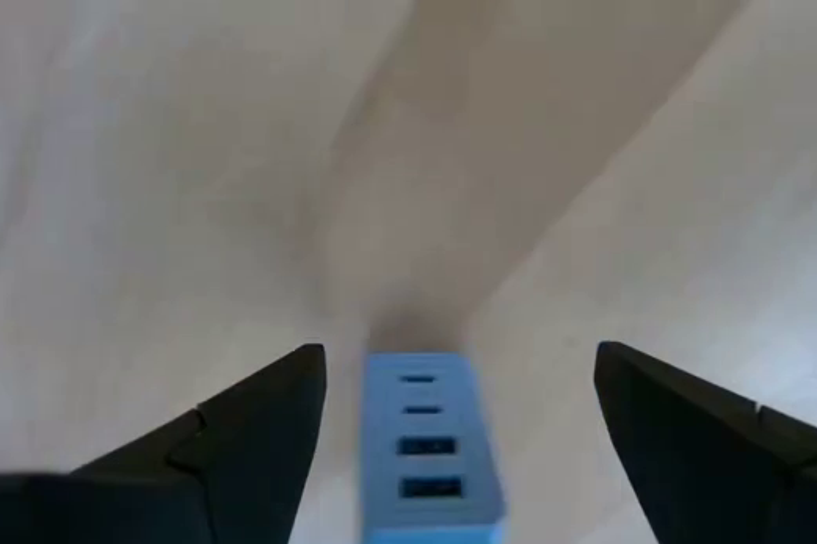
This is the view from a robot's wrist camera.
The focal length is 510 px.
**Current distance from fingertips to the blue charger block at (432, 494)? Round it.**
approx. 0.03 m

